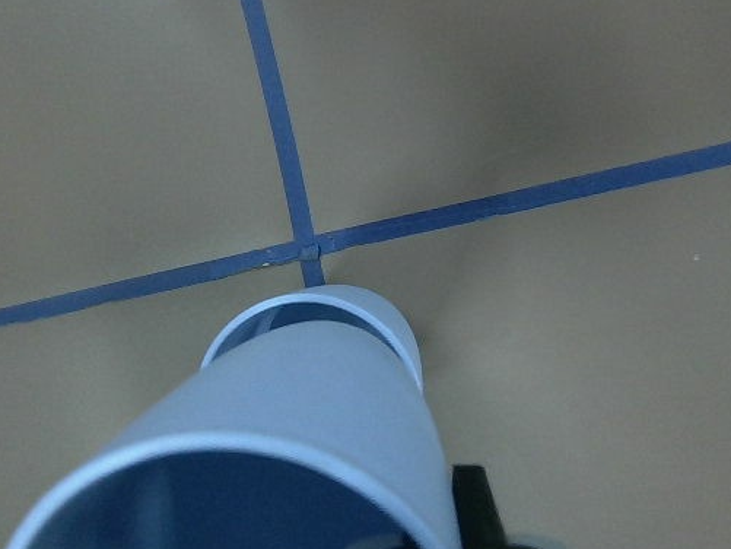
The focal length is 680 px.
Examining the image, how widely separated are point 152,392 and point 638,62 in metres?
0.281

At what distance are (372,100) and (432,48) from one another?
36 mm

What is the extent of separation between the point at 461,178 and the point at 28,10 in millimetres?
226

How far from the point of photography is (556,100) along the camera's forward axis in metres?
0.304

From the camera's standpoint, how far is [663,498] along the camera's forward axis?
0.316 m

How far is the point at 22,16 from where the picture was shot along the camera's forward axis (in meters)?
0.335

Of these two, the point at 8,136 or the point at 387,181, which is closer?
the point at 387,181

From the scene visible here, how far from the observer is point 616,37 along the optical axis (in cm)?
29.7

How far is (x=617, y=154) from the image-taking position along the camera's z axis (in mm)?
303

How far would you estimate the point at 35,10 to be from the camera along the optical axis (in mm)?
334

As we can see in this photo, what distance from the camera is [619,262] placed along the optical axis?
0.308m

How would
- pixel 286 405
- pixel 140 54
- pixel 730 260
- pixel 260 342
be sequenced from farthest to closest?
pixel 140 54
pixel 730 260
pixel 260 342
pixel 286 405

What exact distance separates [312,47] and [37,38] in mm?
137

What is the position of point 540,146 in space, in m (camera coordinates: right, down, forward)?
(0.080, -0.059, 0.307)

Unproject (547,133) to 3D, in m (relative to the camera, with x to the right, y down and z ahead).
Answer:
(0.083, -0.064, 0.306)

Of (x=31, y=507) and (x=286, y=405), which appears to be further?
(x=31, y=507)

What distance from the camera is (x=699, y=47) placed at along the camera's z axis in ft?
0.960

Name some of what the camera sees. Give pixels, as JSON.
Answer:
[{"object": "held cup", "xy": [244, 495]}]
